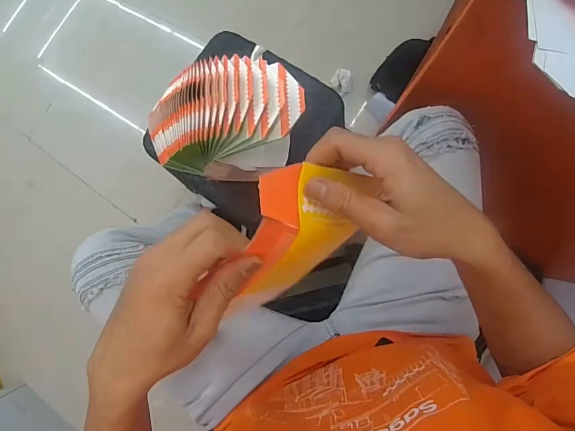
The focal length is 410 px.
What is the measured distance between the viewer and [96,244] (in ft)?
1.778

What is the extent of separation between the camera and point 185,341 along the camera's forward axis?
0.251 m

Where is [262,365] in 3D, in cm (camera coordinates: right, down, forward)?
(-3.0, 20.6, 53.3)

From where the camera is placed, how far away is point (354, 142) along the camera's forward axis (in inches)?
10.46

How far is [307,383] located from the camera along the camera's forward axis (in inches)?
17.63

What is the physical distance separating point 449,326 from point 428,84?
0.390 m

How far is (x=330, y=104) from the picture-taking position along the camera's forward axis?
2.281 feet

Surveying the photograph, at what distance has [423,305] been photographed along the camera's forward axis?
1.743 feet

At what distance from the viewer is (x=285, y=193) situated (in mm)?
279

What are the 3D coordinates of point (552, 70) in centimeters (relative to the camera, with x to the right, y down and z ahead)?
(26.0, -13.4, 31.0)

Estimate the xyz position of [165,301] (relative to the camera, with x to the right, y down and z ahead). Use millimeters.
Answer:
(-74, 53, 238)

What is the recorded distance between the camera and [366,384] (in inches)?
15.74

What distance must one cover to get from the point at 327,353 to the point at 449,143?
1.092ft

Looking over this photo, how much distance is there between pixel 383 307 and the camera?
0.556 metres

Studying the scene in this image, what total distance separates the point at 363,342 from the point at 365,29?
1277mm
